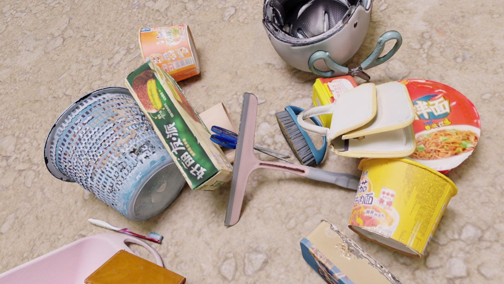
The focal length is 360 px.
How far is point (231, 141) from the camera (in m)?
0.658
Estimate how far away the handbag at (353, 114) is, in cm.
56.4
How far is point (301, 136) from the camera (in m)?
0.665
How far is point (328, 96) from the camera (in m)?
0.657
